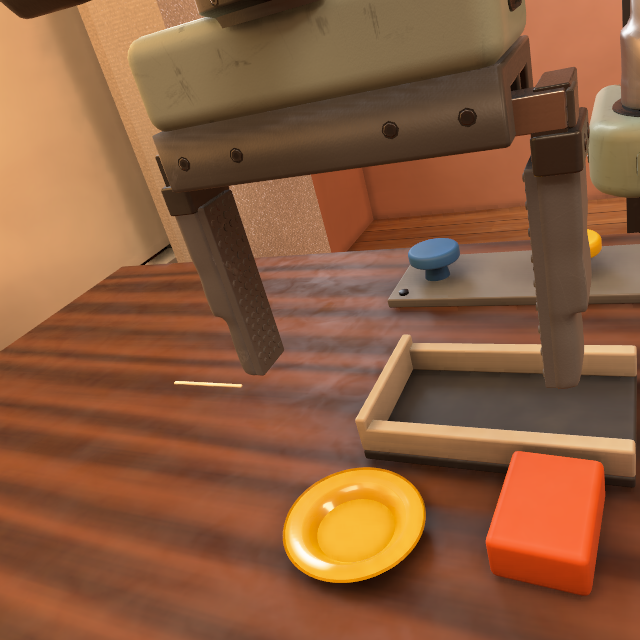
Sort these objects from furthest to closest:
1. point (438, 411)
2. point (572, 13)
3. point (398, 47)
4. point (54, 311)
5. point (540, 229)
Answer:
1. point (572, 13)
2. point (54, 311)
3. point (438, 411)
4. point (540, 229)
5. point (398, 47)

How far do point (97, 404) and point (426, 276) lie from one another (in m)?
0.354

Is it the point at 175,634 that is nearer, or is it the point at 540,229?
the point at 540,229

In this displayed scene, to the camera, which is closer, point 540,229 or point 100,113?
point 540,229

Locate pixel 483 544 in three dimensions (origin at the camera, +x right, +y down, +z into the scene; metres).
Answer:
(0.092, 0.127, 0.344)

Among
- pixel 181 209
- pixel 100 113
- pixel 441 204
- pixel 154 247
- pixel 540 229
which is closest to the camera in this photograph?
pixel 540 229

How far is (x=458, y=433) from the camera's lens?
1.273ft

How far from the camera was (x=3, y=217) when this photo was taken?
1.244 meters

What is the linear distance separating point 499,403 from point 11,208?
3.816 ft

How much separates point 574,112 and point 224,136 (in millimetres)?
98

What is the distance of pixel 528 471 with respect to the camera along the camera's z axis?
1.134ft

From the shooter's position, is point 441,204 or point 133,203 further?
point 441,204

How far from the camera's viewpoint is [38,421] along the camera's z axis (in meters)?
0.598

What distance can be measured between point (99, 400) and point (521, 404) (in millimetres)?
402

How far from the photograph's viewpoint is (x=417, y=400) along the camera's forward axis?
46.2cm

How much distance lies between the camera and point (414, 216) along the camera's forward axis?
117.12 inches

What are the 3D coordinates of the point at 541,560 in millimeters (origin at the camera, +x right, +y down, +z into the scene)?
(109, 119, 301)

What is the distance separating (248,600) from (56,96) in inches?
52.06

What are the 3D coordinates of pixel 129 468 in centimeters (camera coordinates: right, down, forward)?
(-15.4, 12.0, 49.3)

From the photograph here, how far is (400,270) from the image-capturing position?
692 mm

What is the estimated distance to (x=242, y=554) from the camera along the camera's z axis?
0.383 metres

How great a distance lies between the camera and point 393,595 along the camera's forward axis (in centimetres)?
33.1

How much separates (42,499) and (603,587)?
40.6 cm
